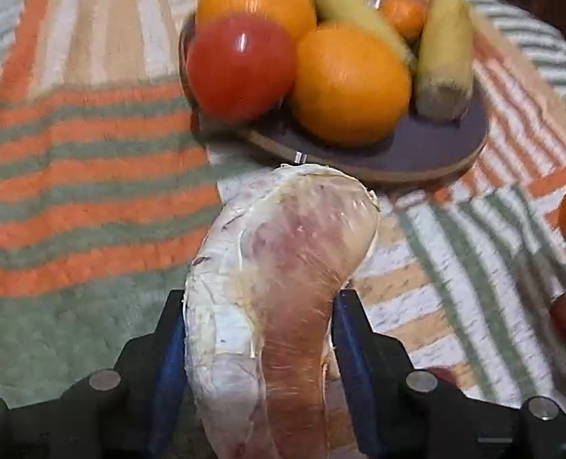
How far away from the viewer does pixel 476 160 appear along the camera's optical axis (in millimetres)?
230

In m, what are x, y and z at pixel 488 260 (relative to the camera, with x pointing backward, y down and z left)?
(-0.185, 0.017, -0.100)

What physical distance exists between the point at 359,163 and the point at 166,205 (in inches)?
3.67

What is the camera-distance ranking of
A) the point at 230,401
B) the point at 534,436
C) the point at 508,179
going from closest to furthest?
the point at 534,436 < the point at 230,401 < the point at 508,179

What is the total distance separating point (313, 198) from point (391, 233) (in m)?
0.075

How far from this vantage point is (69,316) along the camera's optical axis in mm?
145

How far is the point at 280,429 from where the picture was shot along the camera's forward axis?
0.317 feet

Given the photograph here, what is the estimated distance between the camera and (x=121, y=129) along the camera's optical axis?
7.61 inches

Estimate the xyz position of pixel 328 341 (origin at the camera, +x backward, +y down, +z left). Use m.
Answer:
(-0.112, 0.031, -0.013)

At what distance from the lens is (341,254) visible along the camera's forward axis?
124 mm

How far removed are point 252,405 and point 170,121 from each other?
156mm

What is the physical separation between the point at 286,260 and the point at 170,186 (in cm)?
9.1

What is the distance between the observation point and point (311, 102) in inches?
7.18

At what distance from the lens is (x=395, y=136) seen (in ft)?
0.737

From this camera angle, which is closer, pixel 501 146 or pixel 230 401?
pixel 230 401

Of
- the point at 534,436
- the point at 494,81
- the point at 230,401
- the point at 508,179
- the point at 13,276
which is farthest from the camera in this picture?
the point at 494,81

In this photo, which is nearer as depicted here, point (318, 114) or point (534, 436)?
point (534, 436)

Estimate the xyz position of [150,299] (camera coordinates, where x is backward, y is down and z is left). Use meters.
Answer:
(-0.155, 0.028, 0.051)

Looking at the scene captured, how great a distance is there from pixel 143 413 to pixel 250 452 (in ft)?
0.110

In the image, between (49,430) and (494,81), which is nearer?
(49,430)

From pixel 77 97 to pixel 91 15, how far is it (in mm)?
105

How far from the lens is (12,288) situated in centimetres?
14.6

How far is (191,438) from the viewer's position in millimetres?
128
